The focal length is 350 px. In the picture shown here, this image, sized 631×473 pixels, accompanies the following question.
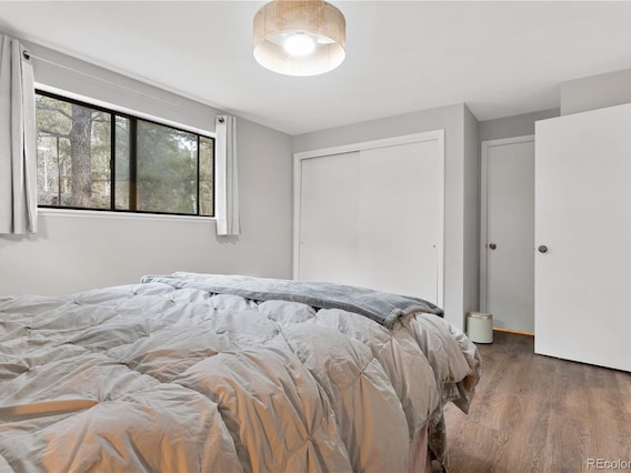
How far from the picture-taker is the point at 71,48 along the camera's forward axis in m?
2.50

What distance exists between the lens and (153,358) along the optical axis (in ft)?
2.90

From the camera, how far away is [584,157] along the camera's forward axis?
2.93m

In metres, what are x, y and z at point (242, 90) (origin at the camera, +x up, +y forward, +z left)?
(1.35, 3.25, 0.68)

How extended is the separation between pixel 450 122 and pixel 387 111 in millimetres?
654

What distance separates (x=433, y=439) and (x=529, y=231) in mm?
3089

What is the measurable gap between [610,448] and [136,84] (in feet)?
12.9

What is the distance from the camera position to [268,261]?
14.3 ft

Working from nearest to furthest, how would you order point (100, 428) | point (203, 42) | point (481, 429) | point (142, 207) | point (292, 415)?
point (100, 428) < point (292, 415) < point (481, 429) < point (203, 42) < point (142, 207)

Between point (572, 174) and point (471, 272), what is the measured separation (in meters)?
1.30

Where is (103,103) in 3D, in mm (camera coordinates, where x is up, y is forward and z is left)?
(1076, 2811, 1719)

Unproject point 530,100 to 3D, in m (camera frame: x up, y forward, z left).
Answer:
(1.32, 3.50, -2.07)

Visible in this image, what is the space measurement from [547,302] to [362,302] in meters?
2.46

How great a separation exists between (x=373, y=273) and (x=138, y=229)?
249cm

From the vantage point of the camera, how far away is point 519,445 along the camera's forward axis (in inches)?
68.4

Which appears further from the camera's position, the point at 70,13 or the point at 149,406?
the point at 70,13

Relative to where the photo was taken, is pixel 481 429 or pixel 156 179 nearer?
pixel 481 429

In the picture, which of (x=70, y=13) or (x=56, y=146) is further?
(x=56, y=146)

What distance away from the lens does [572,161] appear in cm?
298

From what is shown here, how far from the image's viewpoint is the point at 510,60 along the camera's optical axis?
2726 mm

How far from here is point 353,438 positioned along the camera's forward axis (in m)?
0.89

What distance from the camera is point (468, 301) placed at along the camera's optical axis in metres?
3.68

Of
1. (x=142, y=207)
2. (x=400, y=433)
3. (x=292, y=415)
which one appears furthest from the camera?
(x=142, y=207)
